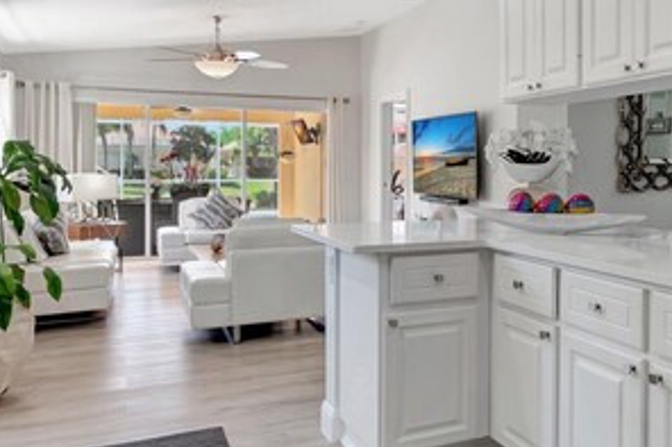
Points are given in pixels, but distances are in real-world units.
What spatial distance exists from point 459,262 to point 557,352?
0.55 m

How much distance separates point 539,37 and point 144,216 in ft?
23.9

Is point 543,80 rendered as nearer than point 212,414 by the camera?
Yes

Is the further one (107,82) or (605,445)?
(107,82)

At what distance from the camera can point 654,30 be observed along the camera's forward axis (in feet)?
7.17

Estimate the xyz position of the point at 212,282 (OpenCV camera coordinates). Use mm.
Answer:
(-774, 361, 4814)

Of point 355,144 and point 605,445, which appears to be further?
point 355,144

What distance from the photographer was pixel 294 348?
474 cm

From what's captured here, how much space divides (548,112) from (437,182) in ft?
5.52

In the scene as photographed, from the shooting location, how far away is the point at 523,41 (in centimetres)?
300

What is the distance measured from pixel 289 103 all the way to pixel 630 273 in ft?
24.1

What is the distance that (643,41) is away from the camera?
88.5 inches

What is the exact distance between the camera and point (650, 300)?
1868 millimetres

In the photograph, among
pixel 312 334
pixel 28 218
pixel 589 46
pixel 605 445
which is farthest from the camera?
pixel 28 218

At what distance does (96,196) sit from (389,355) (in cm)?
578

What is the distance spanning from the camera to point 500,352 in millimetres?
2686

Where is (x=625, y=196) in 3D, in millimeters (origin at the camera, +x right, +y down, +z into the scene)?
(1961, -179, 4485)

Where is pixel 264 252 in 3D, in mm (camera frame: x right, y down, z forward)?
(-453, 179, 4900)

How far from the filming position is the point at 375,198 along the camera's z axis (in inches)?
342

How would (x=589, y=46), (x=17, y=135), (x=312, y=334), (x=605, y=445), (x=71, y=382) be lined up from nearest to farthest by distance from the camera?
1. (x=605, y=445)
2. (x=589, y=46)
3. (x=71, y=382)
4. (x=312, y=334)
5. (x=17, y=135)

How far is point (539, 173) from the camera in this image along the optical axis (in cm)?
305

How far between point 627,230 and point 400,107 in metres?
5.43

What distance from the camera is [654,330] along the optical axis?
73.0 inches
